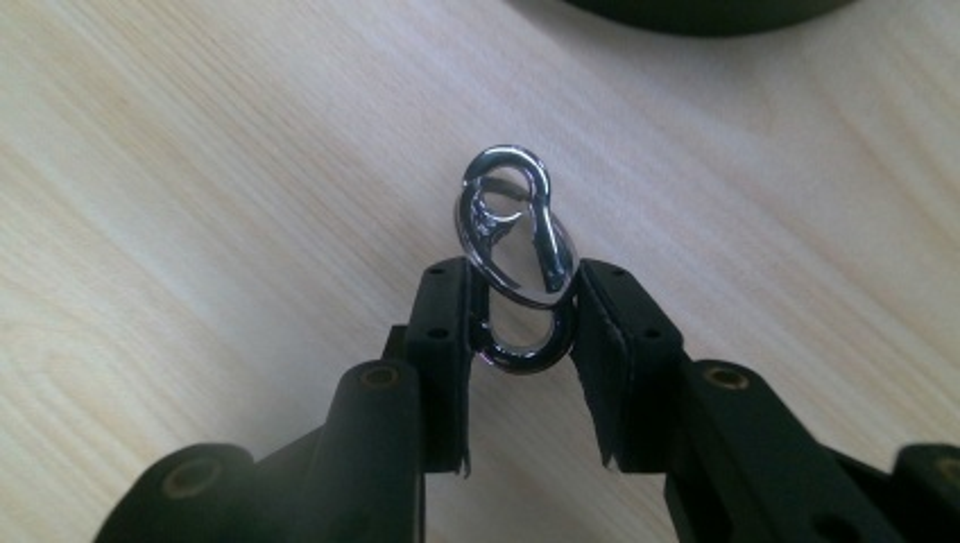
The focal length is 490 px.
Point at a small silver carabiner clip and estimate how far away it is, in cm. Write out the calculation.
Location: (485, 227)
Endpoints: (473, 265), (574, 250)
Span in pixels = √((574 - 473)² + (265 - 250)²) = 102 px
Physical span ≈ 2.1 cm
Distance = focal length · physical span / span in pixels = 490 · 2.1 / 102 = 10.1 cm
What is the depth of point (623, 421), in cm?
7.5
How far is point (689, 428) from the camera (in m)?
0.067
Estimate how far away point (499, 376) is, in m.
0.126
